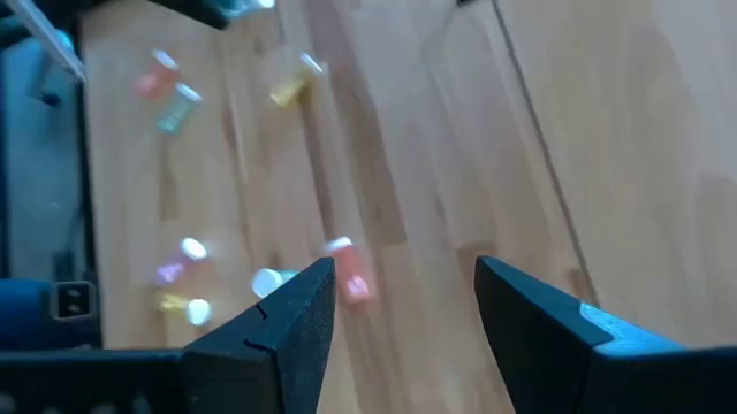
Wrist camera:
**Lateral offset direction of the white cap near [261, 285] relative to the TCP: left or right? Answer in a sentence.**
Relative to the end effector, the white cap near [261, 285] falls on the left.

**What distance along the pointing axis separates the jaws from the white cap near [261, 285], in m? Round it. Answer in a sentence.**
To be level with the white cap near [261, 285], the gripper must still advance 0.21m.

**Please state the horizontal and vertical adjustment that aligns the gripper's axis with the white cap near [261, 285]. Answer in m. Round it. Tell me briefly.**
It's 0.12m left and 0.14m down.

